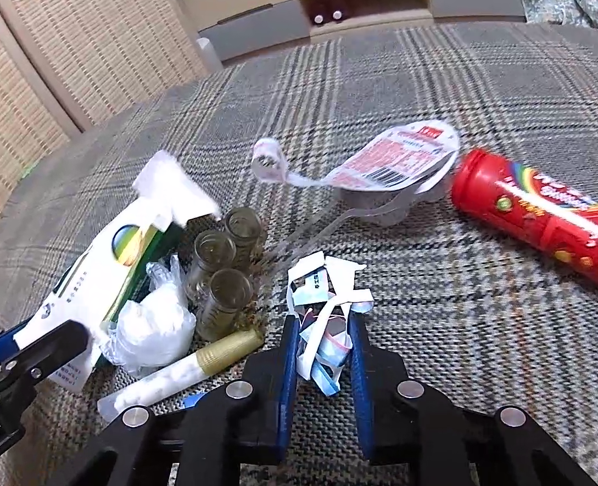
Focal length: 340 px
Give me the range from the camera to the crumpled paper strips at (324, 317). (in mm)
119
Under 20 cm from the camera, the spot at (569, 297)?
Yes.
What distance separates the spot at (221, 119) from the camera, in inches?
11.5
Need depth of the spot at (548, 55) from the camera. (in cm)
21.2
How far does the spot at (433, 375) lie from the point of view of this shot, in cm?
11.7
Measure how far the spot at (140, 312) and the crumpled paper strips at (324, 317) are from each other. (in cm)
8.9
